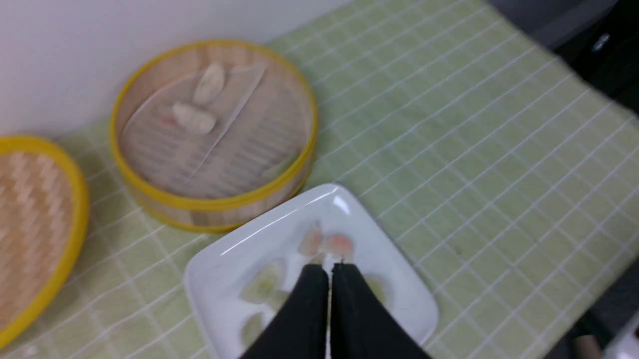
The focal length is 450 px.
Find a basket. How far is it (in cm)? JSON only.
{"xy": [219, 202], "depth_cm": 51.5}
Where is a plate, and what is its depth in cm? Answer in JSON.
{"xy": [234, 249], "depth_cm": 54.9}
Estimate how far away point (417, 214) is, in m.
0.61
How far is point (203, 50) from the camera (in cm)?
64.3
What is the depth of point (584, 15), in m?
1.53
